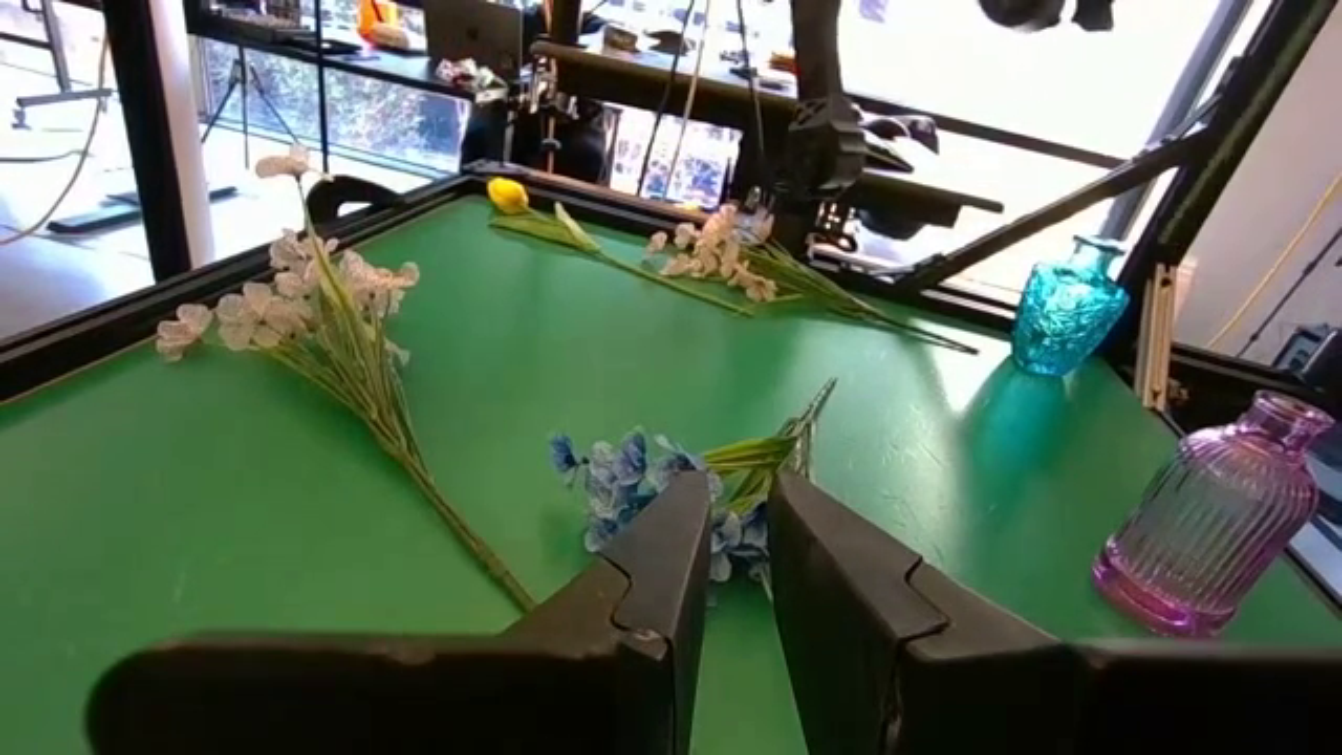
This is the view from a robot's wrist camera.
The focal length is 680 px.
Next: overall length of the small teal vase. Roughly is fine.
5 in
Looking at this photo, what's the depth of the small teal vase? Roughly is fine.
25 in
